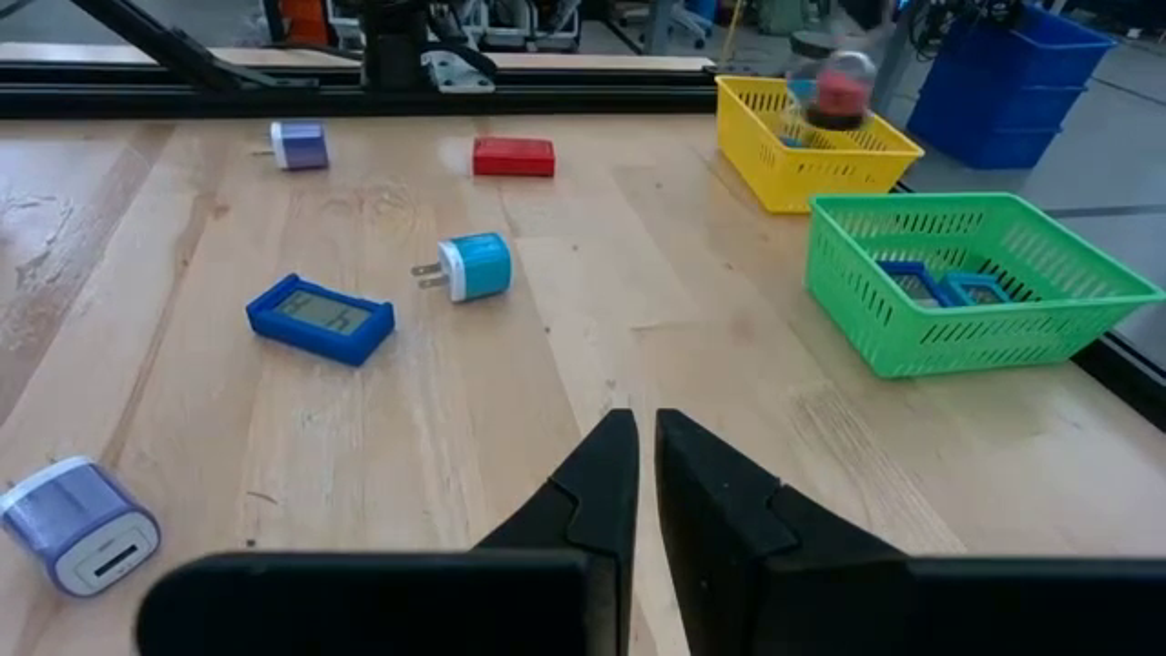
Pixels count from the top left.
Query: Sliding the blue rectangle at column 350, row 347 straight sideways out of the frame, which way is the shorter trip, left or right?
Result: left
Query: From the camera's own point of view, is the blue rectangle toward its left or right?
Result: left
